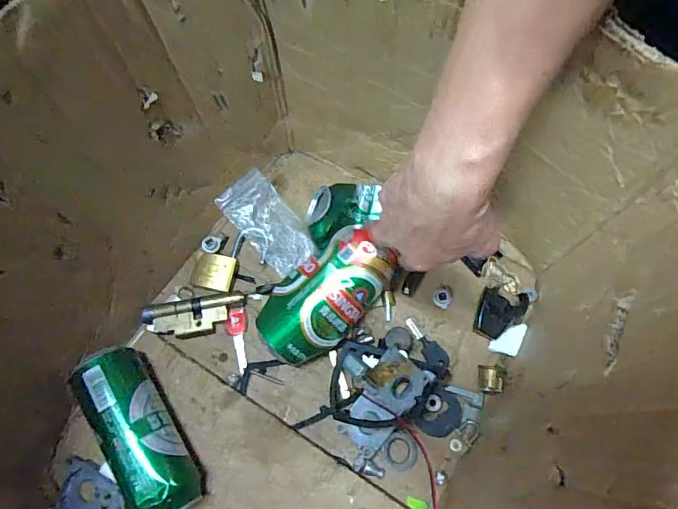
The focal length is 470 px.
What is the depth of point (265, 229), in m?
0.533
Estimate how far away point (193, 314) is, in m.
0.515
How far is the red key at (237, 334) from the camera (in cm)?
52.0
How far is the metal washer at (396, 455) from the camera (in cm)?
46.8
